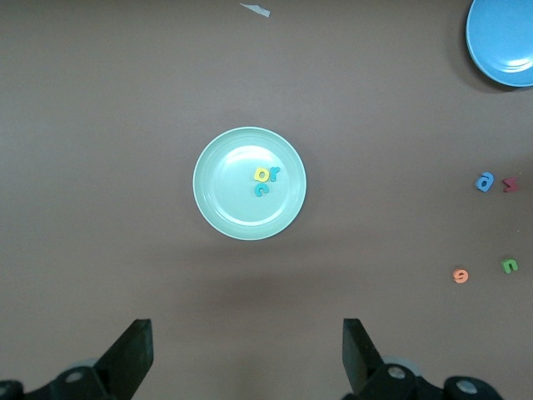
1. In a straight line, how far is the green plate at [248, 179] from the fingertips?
roughly 0.434 m
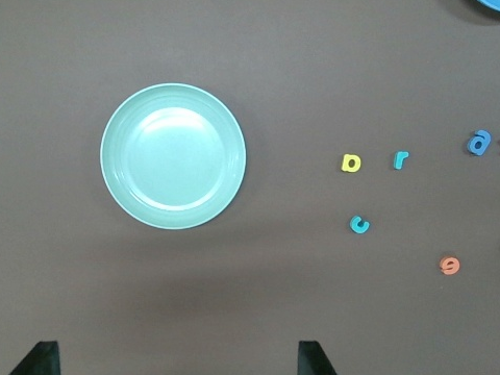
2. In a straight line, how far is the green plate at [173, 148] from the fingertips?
roughly 0.425 m
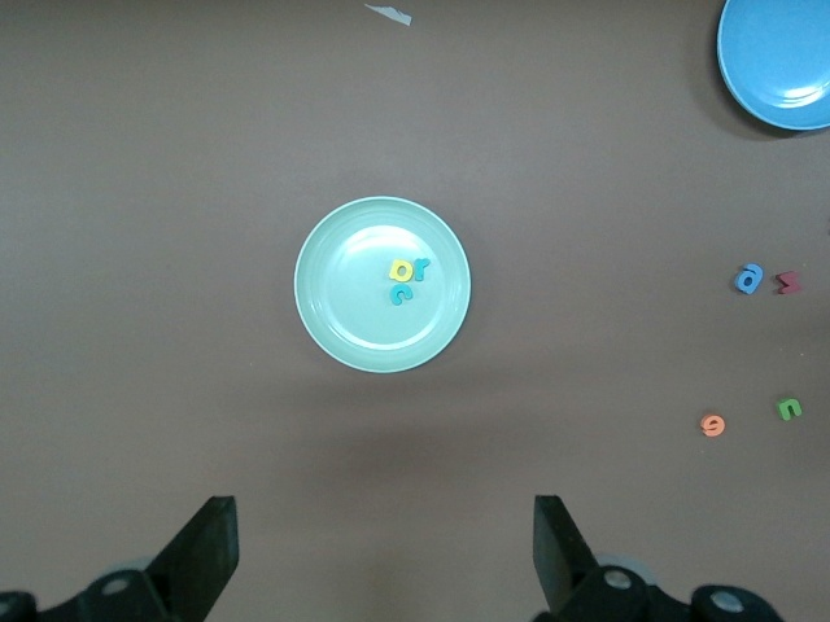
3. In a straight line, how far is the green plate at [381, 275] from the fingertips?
roughly 0.435 m
